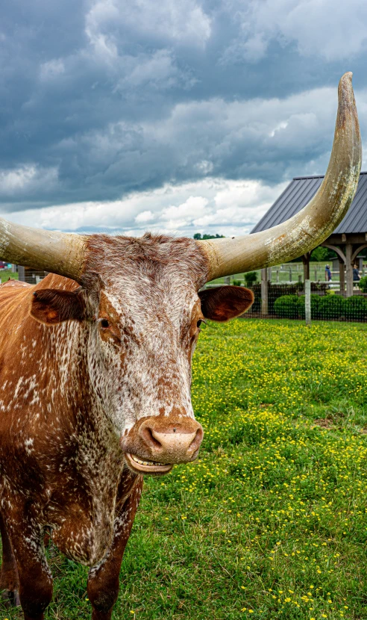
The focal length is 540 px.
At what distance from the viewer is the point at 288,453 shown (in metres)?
6.09

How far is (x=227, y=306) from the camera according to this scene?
3463 mm

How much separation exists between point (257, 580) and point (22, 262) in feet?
10.0

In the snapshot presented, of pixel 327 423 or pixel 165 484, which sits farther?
pixel 327 423

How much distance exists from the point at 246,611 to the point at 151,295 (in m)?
2.67

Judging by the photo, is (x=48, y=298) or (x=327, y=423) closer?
(x=48, y=298)

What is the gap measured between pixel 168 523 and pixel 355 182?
355 cm

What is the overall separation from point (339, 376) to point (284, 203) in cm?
1653

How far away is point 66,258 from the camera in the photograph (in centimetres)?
290

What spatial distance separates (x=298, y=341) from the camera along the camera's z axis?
12773 mm

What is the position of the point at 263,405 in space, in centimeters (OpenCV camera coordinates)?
(118, 141, 792)

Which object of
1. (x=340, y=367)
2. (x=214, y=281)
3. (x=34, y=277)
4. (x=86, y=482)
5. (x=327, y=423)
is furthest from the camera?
(x=214, y=281)

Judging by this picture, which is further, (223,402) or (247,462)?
(223,402)

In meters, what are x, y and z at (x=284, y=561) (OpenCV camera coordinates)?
(0.82, 2.03, 4.38)

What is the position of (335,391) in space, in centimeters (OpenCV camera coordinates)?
(234, 126, 832)

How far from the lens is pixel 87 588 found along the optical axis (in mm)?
3605

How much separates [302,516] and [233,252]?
2.94 m

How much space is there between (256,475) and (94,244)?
366cm

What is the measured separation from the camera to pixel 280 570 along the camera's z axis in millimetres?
4262

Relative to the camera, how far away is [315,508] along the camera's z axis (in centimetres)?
504

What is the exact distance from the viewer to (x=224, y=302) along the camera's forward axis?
135 inches

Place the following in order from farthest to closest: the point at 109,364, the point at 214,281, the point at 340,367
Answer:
the point at 214,281
the point at 340,367
the point at 109,364

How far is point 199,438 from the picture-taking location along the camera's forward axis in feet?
7.82
